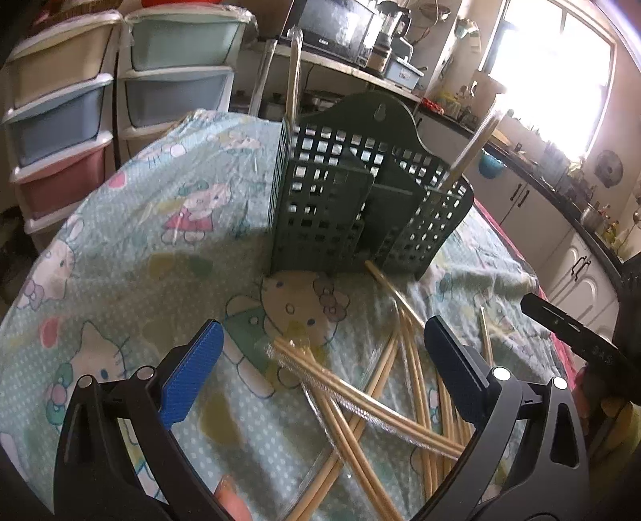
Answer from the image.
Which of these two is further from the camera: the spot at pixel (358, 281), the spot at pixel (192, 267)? The spot at pixel (358, 281)
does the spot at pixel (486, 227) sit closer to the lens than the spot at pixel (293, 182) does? No
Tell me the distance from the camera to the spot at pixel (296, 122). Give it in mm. Approximately 189 millimetres
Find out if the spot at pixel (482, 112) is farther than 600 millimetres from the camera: Yes
